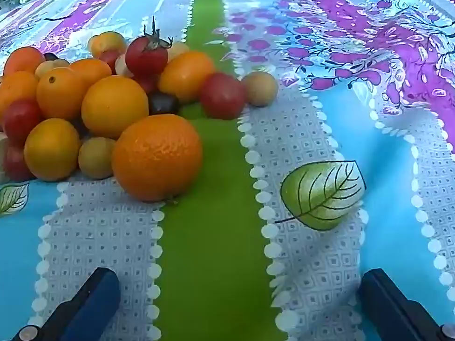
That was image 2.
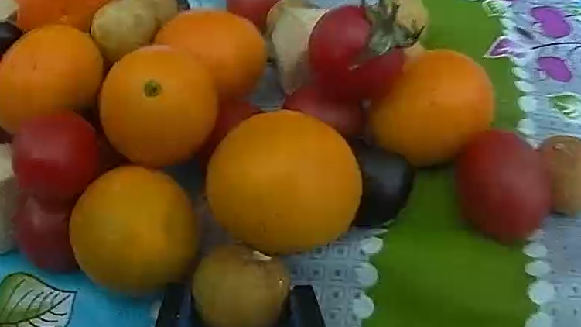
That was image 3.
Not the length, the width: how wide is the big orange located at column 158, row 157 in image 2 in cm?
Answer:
4.1
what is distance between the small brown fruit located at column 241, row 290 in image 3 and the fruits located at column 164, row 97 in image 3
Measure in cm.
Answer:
5.1
